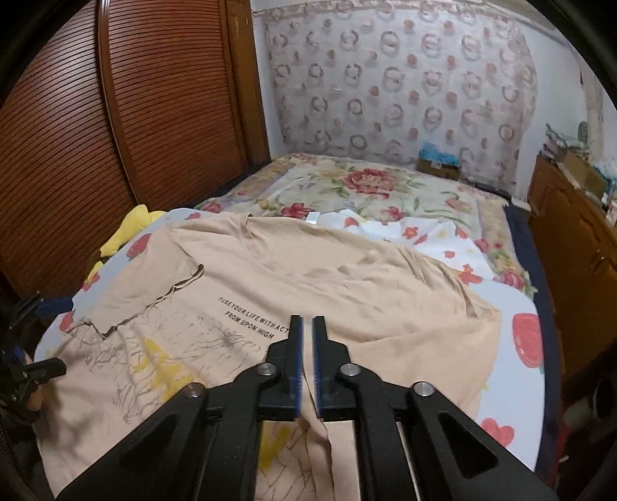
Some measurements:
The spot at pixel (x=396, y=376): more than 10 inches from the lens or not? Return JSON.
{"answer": false}
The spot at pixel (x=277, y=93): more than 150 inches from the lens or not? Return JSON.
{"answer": false}
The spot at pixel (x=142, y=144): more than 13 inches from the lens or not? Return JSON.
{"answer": true}
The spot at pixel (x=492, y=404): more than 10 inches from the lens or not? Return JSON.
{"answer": false}
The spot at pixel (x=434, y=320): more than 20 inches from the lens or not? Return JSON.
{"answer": false}
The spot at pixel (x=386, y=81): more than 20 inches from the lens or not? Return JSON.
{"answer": true}
